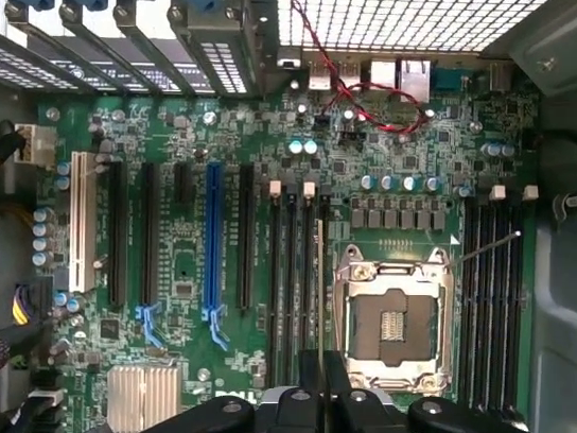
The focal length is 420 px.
In a per-half count of items, which half's total, right or left, does the empty CPU socket not add to? Answer: Left.
If the empty CPU socket must leave the photo by the nearest side, which way does it travel, left or right? Answer: Right.
